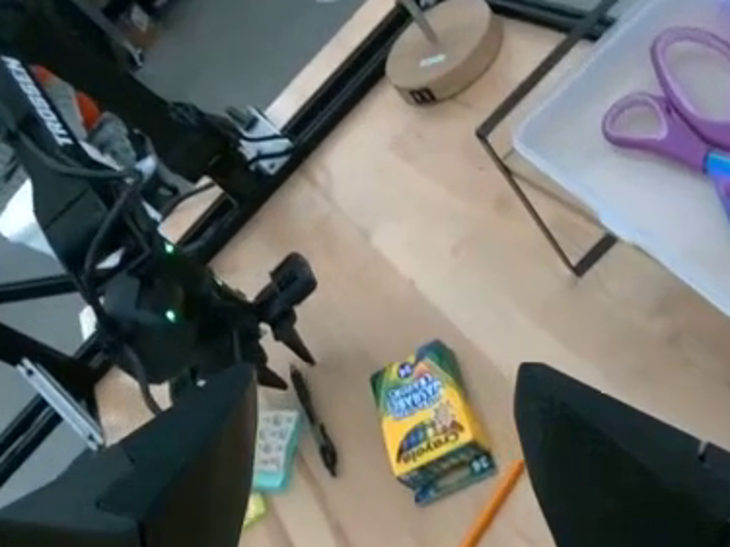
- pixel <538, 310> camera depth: 528mm.
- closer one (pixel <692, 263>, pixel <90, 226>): Pixel <692, 263>.
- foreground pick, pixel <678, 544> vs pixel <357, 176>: Pixel <678, 544>.
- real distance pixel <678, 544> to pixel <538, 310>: 474mm.
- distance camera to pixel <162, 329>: 458mm.
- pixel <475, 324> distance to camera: 555mm.
